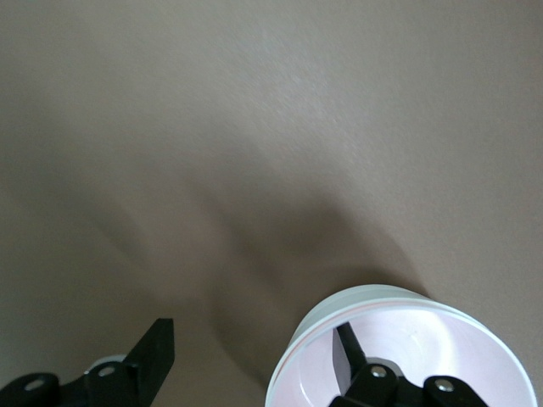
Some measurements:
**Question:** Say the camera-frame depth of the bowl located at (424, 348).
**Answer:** 7.3 in

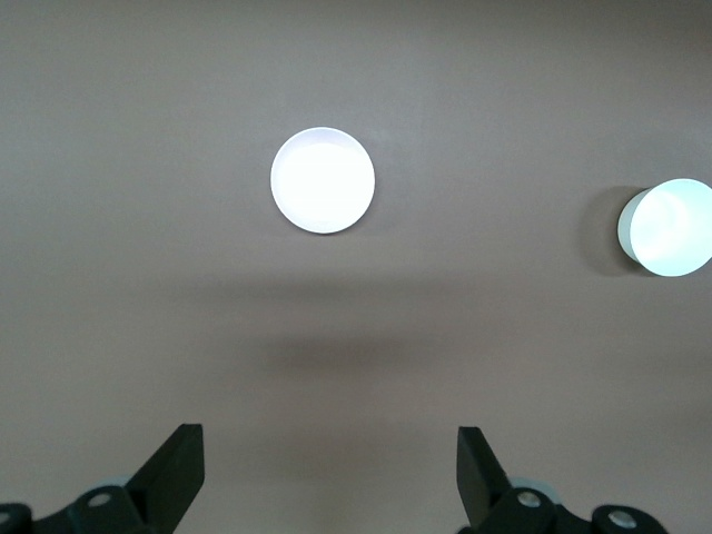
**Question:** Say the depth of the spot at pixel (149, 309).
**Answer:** 21.8 in

